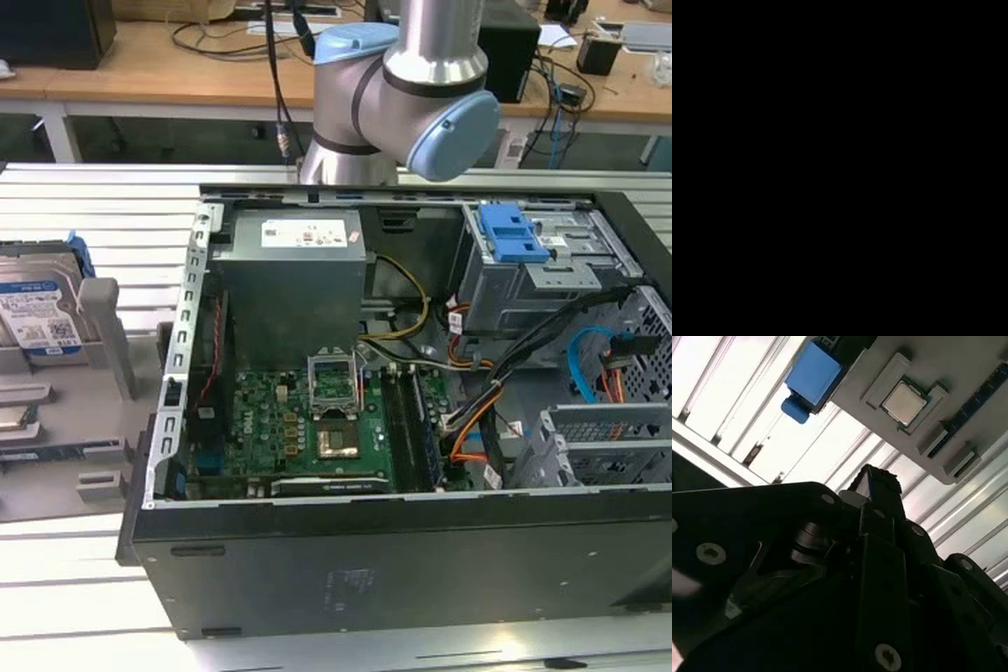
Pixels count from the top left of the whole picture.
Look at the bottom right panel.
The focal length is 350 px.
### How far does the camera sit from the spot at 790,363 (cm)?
33.8 cm

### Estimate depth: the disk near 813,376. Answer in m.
0.187 m

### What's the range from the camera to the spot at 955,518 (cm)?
41.0 cm

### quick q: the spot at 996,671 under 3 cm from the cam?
Nope

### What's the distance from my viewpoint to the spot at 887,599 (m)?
0.079 m

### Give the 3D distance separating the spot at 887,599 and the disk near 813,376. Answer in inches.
5.6 in

